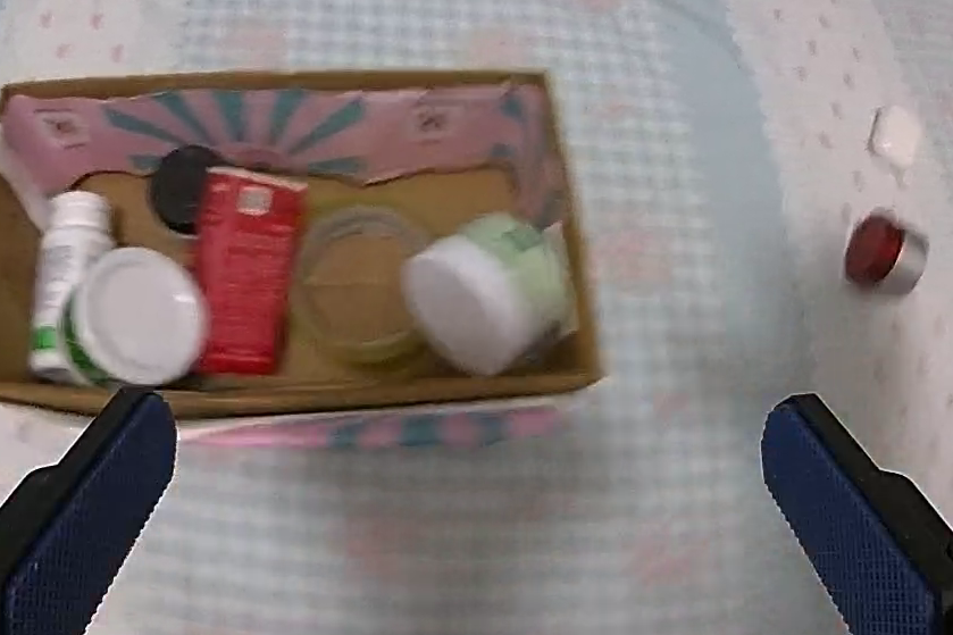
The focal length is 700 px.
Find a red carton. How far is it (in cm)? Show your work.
Location: (247, 212)
Opposite edges: (226, 373), (257, 174)
Size in the image = sqrt((257 - 226)^2 + (373 - 174)^2) = 201 px
Physical size: about 10.0 cm
Depth = focal length * physical size / size in the image = 700 * 10.0 / 201 = 34.8 cm
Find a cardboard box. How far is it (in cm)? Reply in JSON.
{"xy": [1, 233], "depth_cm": 29.8}
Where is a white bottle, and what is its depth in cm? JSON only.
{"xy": [76, 237], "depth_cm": 32.8}
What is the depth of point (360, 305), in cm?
36.4
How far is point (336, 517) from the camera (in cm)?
32.0
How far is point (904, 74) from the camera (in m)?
0.529
